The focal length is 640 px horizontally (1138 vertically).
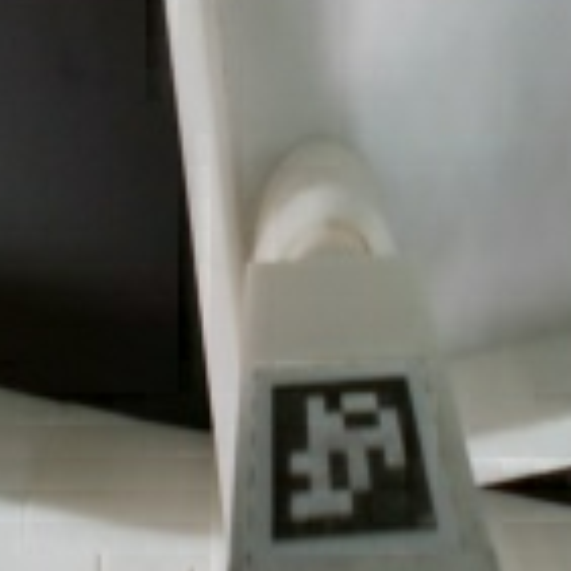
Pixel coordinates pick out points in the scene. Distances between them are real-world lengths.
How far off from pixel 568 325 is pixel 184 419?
0.097m

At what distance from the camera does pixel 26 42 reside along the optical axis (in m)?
0.148

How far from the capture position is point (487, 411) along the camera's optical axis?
0.152 m

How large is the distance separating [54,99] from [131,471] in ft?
0.167

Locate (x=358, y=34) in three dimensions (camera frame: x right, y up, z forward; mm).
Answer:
(16, 32, 144)

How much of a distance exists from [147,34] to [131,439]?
5.4cm

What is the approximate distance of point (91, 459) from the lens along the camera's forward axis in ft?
0.489

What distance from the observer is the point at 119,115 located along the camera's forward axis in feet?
0.492

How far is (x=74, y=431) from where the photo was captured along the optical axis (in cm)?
15.4

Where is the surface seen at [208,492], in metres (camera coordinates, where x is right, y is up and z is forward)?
(-0.018, -0.027, 0.148)

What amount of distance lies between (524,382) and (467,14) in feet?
0.170

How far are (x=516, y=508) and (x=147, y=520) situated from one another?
0.091 m

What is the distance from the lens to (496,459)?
0.473 ft

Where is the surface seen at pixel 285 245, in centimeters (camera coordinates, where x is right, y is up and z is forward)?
(0.0, 0.5, 13.5)

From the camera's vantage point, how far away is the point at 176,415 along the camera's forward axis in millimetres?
163

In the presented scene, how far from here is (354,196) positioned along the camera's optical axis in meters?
0.135

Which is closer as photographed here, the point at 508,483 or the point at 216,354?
the point at 216,354

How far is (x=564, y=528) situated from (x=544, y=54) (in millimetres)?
65

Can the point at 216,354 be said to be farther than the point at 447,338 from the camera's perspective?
No

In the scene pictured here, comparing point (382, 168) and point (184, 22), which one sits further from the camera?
point (382, 168)

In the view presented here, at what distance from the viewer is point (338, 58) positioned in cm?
14.5
